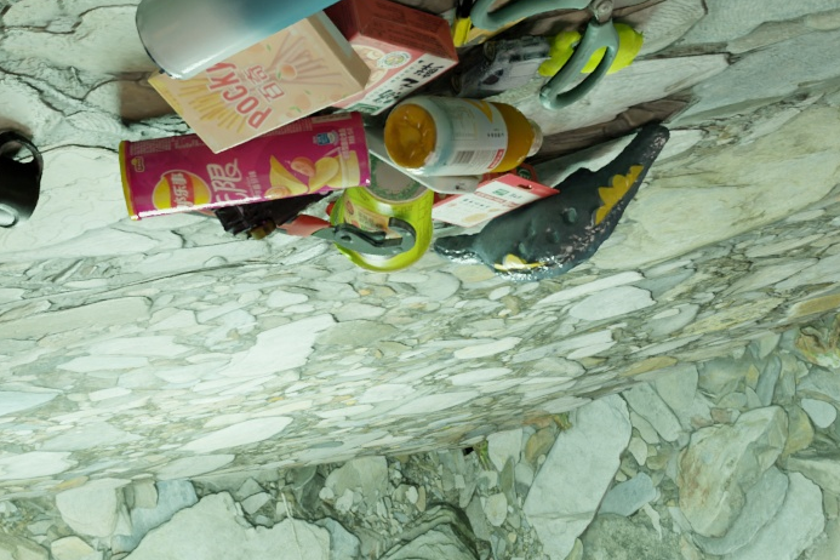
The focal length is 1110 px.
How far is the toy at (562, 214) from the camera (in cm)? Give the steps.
Opposite edges: (440, 255), (668, 129)
True size parallel to the image plane ~ 30.5 cm
Size in pixels = sqrt((668 - 440)**2 + (255 - 129)**2) = 260 px
Distance = focal length * true size / size in pixels = 1110 * 30.5 / 260 = 130.2 cm
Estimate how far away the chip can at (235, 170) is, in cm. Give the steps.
Opposite edges: (122, 180), (368, 150)
True size parallel to the image plane ~ 21.7 cm
Size in pixels = sqrt((368 - 122)**2 + (180 - 150)**2) = 248 px
Distance = focal length * true size / size in pixels = 1110 * 21.7 / 248 = 97.1 cm
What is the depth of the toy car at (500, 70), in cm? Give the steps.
Opposite edges: (450, 81), (551, 48)
True size parallel to the image plane ~ 9.3 cm
Size in pixels = sqrt((551 - 450)**2 + (81 - 48)**2) = 106 px
Distance = focal length * true size / size in pixels = 1110 * 9.3 / 106 = 97.4 cm
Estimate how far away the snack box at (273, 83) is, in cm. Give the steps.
Opposite edges: (178, 115), (353, 49)
True size parallel to the image plane ~ 14.2 cm
Size in pixels = sqrt((353 - 178)**2 + (115 - 49)**2) = 187 px
Distance = focal length * true size / size in pixels = 1110 * 14.2 / 187 = 84.3 cm
